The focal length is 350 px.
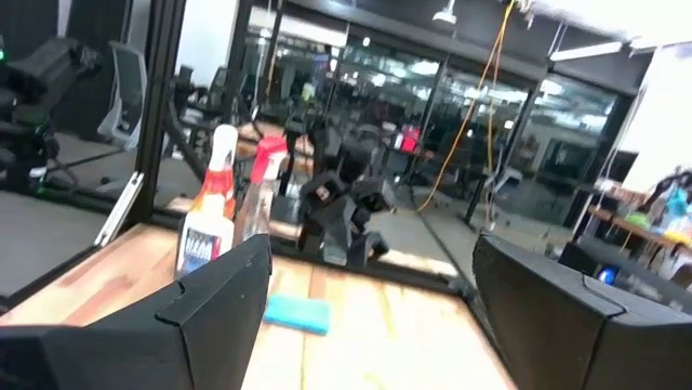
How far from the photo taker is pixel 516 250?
8.9cm

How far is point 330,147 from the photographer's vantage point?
28.57 inches

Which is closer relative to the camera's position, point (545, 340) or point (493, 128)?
point (545, 340)

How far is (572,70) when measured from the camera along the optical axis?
4.71 meters

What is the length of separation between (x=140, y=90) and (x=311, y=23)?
2.31m

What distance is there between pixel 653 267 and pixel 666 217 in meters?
0.47

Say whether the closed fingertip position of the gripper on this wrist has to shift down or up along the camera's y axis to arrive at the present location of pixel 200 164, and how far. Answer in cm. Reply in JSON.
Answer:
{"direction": "up", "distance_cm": 7.7}

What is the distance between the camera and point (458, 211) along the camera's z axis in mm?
5221

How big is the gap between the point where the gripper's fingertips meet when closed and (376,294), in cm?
65.6

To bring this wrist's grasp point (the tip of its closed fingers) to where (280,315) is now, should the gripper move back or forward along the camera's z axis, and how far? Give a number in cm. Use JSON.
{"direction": "forward", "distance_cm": 44.9}

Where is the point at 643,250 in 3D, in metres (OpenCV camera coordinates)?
(2.605, 0.500, 3.018)

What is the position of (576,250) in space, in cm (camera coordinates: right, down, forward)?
(222.7, 54.9, 332.9)

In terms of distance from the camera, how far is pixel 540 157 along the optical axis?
16.354ft

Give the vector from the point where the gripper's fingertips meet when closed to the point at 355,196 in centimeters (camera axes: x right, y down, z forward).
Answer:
(0.8, -1.3, 46.1)

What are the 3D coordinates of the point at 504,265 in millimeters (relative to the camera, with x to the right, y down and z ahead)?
(40, 18, 87)

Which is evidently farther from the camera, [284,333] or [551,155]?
[551,155]

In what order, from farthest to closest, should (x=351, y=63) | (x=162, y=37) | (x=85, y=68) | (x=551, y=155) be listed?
(x=551, y=155), (x=351, y=63), (x=85, y=68), (x=162, y=37)

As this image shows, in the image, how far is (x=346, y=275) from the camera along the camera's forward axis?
77.5 cm

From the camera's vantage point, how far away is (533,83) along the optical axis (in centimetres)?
470.2

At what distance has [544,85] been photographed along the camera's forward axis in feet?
15.57

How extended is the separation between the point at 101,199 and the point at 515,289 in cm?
86.5

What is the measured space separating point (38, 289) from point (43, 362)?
0.60 meters

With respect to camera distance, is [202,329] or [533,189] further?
[533,189]

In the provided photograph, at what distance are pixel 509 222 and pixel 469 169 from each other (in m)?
1.09

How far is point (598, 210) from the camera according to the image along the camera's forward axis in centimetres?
345.9

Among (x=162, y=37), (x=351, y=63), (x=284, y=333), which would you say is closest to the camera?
(x=284, y=333)

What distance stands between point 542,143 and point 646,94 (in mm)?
1350
